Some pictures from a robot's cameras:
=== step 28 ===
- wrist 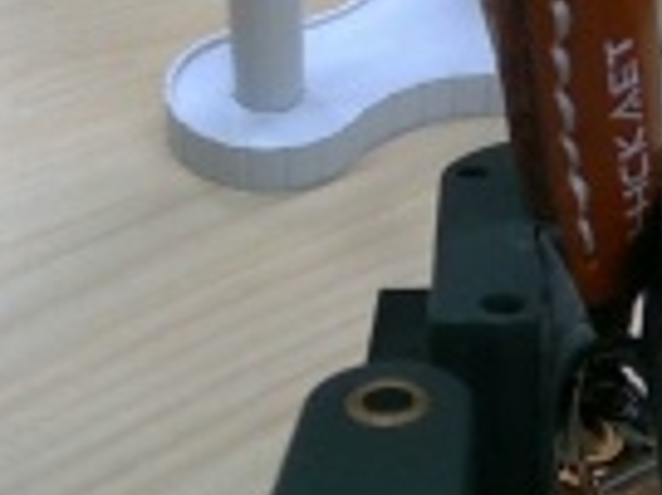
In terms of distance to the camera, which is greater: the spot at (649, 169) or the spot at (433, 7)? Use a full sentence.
Measured from the camera, the farther of the spot at (649, 169) and the spot at (433, 7) is the spot at (433, 7).
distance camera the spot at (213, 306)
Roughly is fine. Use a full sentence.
Seen from the camera, the spot at (213, 306) lies at a depth of 27 cm.
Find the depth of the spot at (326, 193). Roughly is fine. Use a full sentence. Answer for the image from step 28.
Measured from the camera, the spot at (326, 193) is 30 cm away.
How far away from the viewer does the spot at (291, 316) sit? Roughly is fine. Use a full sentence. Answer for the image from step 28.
Measured from the camera, the spot at (291, 316) is 27 cm away.
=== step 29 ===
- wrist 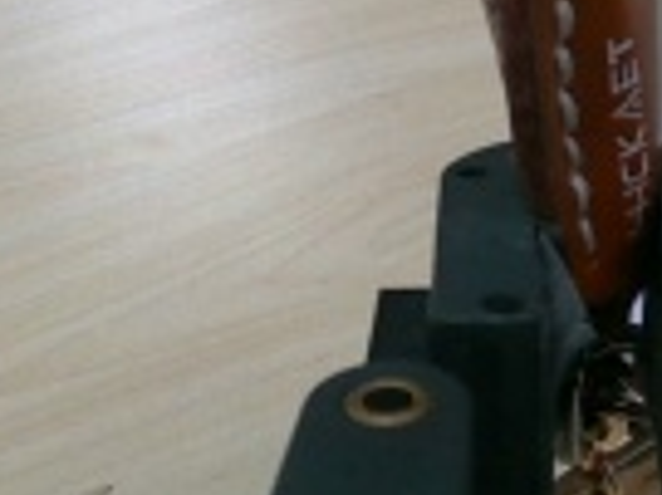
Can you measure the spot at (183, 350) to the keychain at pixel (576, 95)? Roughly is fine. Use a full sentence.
In the real scene, the spot at (183, 350) and the keychain at pixel (576, 95) are separated by 19 cm, point to point.
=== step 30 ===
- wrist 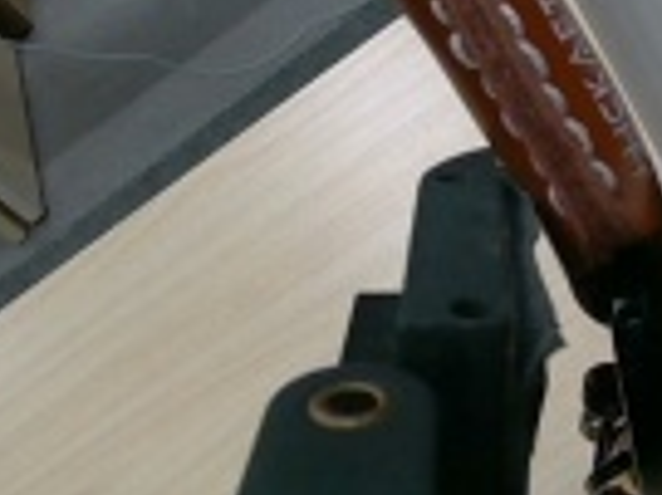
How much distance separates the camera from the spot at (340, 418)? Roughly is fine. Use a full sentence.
The spot at (340, 418) appears at a camera distance of 7 cm.
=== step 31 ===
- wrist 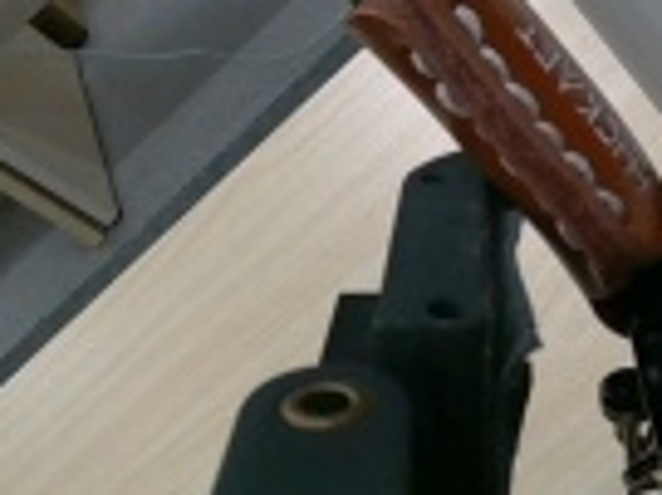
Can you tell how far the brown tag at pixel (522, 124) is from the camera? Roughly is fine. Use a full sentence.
Seen from the camera, the brown tag at pixel (522, 124) lies at a depth of 9 cm.
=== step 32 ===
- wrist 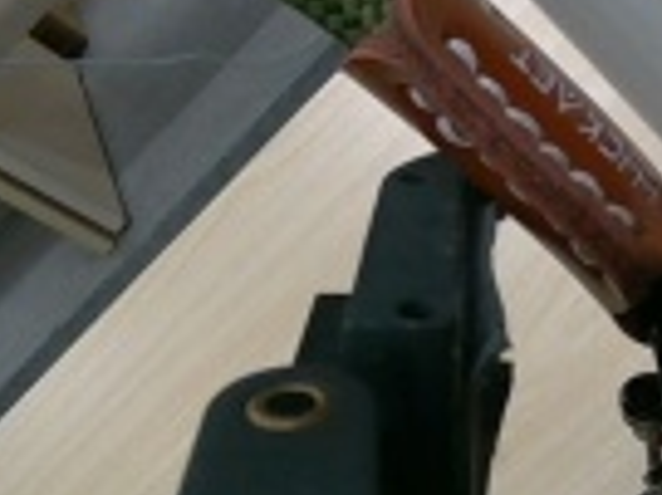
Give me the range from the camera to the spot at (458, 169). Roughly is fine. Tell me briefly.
The spot at (458, 169) is at a depth of 10 cm.
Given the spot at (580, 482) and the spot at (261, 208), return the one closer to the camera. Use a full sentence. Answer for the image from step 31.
Depth-wise, of the spot at (580, 482) and the spot at (261, 208), the nearer is the spot at (580, 482).
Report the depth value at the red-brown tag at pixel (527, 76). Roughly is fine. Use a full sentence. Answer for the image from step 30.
Relative to the camera, the red-brown tag at pixel (527, 76) sits at a depth of 8 cm.
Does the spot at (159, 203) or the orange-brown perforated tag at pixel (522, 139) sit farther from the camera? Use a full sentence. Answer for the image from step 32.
Comparing the spot at (159, 203) with the orange-brown perforated tag at pixel (522, 139), the object at greater depth is the spot at (159, 203).
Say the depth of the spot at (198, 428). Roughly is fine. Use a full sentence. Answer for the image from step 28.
The range from the camera to the spot at (198, 428) is 24 cm.
